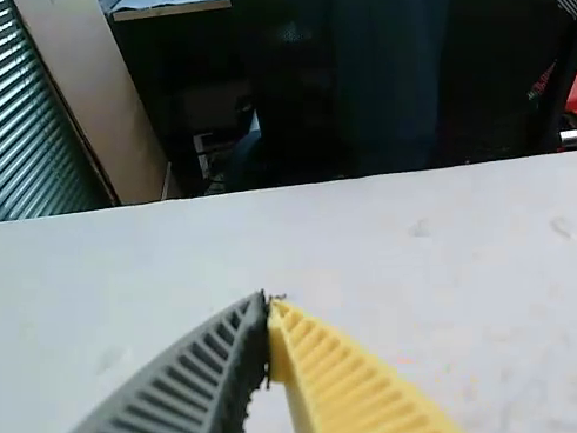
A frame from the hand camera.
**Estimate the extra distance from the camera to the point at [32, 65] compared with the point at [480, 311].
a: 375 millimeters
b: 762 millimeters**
b: 762 millimeters

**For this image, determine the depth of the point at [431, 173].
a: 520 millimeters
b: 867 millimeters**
a: 520 millimeters

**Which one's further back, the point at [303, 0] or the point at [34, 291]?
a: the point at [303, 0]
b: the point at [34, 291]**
a: the point at [303, 0]

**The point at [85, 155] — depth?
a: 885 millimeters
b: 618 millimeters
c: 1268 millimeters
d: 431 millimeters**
c: 1268 millimeters

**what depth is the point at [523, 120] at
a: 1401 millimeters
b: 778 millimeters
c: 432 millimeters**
b: 778 millimeters

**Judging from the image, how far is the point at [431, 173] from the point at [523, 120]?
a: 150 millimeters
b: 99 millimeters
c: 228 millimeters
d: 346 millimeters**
d: 346 millimeters

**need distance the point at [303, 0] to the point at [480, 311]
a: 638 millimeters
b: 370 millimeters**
b: 370 millimeters

